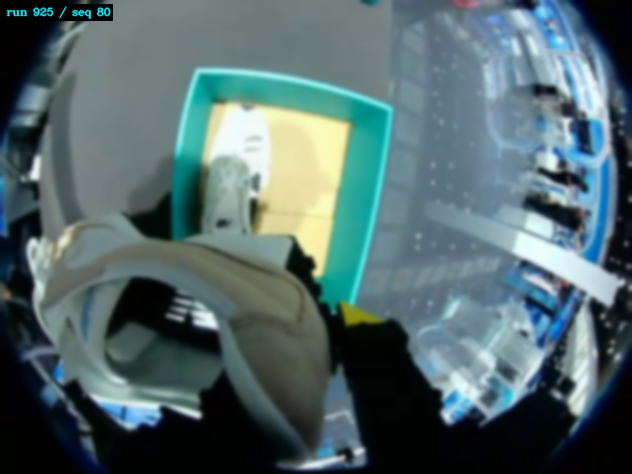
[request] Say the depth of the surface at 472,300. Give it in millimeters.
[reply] 890 mm
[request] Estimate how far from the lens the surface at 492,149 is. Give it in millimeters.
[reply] 603 mm
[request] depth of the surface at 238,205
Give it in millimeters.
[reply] 284 mm
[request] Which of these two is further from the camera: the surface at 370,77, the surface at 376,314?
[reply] the surface at 376,314
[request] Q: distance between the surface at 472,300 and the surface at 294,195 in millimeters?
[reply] 1121 mm
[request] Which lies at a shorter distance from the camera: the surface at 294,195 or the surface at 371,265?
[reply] the surface at 294,195
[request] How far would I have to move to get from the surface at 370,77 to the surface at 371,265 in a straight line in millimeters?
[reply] 475 mm
